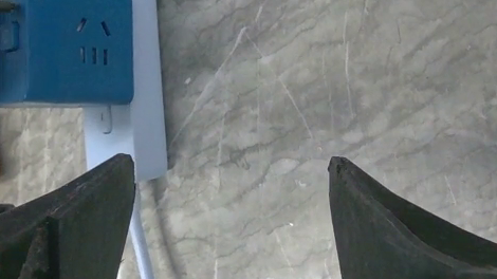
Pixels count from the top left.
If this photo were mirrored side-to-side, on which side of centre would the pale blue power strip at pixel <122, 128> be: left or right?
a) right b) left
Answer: a
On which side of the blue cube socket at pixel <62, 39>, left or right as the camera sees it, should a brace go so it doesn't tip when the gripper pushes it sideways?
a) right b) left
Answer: b
